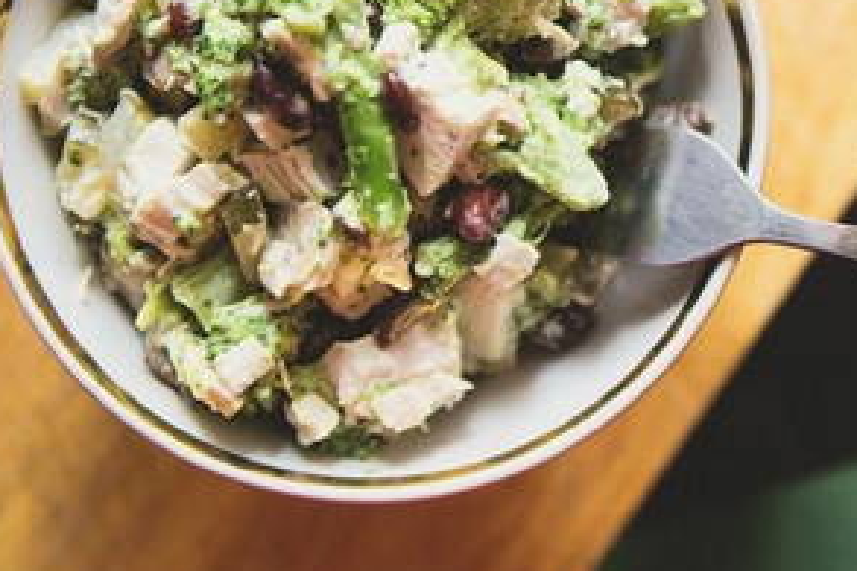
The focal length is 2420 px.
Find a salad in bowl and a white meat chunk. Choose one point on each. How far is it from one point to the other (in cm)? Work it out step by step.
Salad in bowl: at (352, 106), depth ≈ 41.4 cm
White meat chunk: at (399, 376), depth ≈ 42.9 cm
Gap across the image ≈ 4.8 cm
Depth gap = 42.9 − 41.4 = 1.5 cm
Total distance = √(gap across the image² + depth gap²) = √(4.8² + 1.5²) = 5.0 cm
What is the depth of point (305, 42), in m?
0.41
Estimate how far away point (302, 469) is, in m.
0.43
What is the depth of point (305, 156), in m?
0.42
